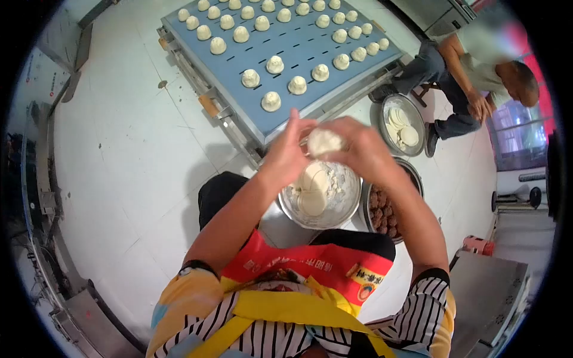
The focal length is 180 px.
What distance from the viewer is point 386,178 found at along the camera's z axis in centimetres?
22.7

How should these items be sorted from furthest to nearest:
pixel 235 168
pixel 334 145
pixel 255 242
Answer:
pixel 235 168
pixel 255 242
pixel 334 145

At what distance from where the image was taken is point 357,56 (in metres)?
0.648

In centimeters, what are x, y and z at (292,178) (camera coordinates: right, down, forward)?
(1.9, 0.2, 31.7)

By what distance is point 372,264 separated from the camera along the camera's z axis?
434 millimetres

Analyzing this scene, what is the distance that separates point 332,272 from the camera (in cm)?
48.0

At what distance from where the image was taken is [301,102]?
2.048 ft

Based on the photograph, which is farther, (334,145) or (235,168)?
(235,168)

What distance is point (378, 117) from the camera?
90.4 centimetres

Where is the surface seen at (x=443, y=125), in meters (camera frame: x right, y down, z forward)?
(1.096, -0.352, 0.830)

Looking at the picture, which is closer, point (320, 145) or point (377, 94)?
point (320, 145)

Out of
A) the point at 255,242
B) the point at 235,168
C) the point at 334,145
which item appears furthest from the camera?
the point at 235,168

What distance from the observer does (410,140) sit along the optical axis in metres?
0.904

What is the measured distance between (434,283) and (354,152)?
260 mm

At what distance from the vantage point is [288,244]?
819 mm

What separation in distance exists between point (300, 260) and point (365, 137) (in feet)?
1.449

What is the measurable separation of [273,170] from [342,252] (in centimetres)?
35.1

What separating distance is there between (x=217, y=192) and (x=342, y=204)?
0.563m

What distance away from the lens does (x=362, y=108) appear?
92.4 centimetres

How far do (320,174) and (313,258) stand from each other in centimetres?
38.9

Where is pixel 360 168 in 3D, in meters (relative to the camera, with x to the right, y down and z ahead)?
(0.112, -0.013, 0.243)

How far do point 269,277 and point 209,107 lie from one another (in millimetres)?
570
